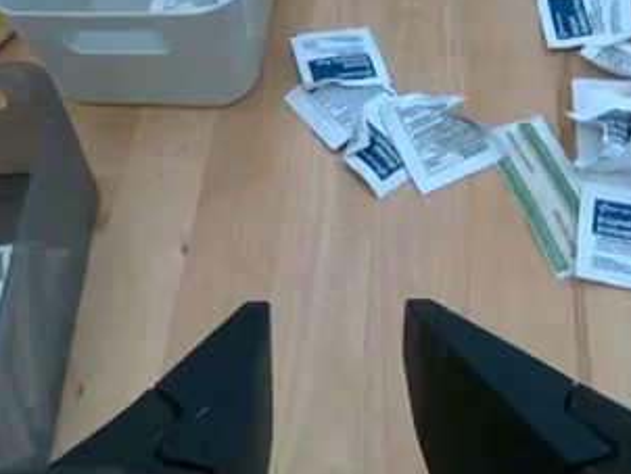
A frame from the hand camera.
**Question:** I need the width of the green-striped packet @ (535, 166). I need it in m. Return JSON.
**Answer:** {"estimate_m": 0.032}

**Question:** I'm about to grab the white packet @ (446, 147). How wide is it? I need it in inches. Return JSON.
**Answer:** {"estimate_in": 1.5}

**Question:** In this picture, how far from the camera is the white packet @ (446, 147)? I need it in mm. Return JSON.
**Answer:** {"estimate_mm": 351}

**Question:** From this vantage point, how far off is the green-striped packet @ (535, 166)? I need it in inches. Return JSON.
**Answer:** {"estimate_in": 13.5}

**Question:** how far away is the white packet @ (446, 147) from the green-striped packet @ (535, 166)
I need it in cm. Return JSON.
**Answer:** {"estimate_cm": 4.6}

